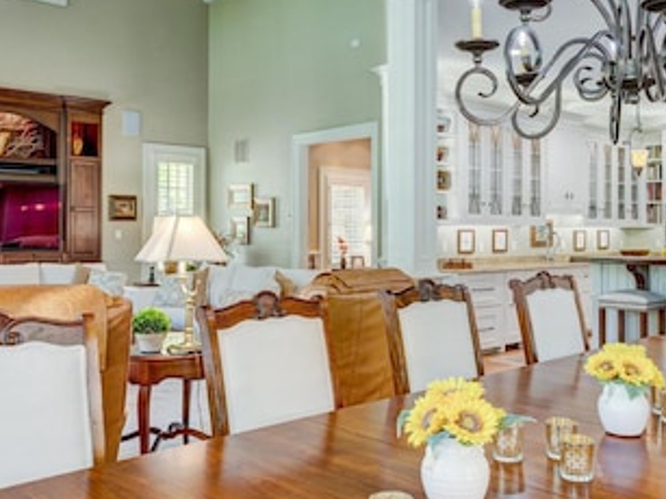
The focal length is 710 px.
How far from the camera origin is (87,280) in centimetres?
762

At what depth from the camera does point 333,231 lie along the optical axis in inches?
349

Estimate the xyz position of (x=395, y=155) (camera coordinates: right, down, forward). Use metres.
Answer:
(0.41, -0.61, 4.55)

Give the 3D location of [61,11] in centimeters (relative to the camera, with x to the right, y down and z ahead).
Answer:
(-319, -282, 857)

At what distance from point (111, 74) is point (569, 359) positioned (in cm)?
770

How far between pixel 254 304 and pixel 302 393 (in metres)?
0.29

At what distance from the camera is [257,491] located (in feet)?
4.39

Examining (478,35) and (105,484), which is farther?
(478,35)

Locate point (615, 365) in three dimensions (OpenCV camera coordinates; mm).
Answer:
(643, 263, 1583)

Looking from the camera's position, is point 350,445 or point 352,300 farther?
point 352,300

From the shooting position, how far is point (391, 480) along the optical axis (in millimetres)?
1382

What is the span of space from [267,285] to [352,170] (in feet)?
9.36

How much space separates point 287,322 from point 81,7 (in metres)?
7.88

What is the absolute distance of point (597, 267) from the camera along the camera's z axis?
521 cm

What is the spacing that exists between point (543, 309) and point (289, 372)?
4.16 feet

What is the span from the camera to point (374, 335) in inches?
140

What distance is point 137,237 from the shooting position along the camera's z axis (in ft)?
29.7

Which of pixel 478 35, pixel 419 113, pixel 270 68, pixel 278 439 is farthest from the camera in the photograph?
pixel 270 68

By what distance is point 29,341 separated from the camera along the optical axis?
1.60 metres

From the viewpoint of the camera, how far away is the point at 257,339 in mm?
2007

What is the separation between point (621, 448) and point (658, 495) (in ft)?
0.97

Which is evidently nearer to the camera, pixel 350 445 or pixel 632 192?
pixel 350 445

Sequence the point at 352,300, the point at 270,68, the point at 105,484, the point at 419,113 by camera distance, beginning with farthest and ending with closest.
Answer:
the point at 270,68, the point at 419,113, the point at 352,300, the point at 105,484
